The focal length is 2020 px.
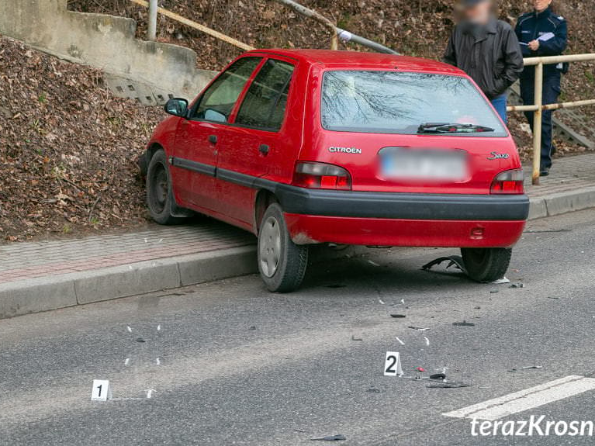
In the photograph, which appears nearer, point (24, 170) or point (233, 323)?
point (233, 323)

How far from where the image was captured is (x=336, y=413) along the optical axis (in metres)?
9.36

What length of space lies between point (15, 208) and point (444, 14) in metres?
18.4

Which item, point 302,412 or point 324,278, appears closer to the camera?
point 302,412

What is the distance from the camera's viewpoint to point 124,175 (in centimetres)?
1948

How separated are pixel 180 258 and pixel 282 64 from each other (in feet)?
5.48

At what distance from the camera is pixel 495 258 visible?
15030mm

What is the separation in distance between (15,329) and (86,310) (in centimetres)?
106

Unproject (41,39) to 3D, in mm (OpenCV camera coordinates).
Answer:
(-2847, -2036, 22467)

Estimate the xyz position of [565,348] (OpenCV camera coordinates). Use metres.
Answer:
(1.53, 0.72, 11.54)

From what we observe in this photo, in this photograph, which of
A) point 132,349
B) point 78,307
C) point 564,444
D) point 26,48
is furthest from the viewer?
point 26,48

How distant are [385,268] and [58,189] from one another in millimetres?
3408

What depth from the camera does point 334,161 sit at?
534 inches

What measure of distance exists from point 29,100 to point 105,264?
6.24 m

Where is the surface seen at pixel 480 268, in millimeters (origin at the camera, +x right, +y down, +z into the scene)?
(1395, 349, 15371)

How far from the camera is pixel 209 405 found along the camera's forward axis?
9617 millimetres

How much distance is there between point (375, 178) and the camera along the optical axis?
13.7 m

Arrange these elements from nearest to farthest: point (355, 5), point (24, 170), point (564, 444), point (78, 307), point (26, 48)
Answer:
point (564, 444) < point (78, 307) < point (24, 170) < point (26, 48) < point (355, 5)

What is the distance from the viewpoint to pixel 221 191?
15.9 m

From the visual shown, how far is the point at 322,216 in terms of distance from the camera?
13.5 meters

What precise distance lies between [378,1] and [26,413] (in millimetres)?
25119

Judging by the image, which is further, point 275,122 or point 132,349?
point 275,122

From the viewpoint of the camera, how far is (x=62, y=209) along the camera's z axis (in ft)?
58.0
